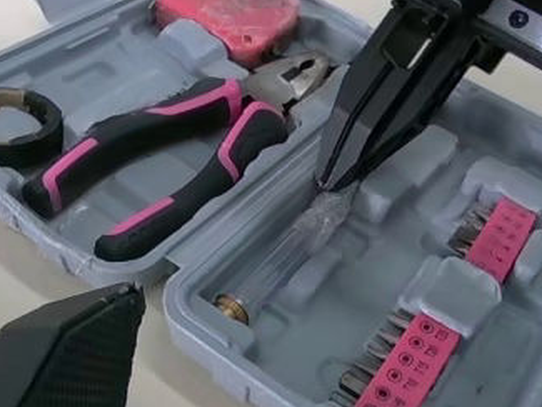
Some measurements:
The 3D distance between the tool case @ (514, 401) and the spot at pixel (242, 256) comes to 4.0 inches.
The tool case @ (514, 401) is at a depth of 8.1 inches.
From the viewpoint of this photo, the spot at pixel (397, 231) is 9.9 inches away.
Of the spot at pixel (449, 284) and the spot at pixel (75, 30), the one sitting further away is the spot at pixel (75, 30).
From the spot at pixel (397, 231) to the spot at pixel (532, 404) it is 3.3 inches.
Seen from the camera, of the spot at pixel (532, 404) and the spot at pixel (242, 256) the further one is the spot at pixel (242, 256).
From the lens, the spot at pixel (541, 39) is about 7.9 inches away.
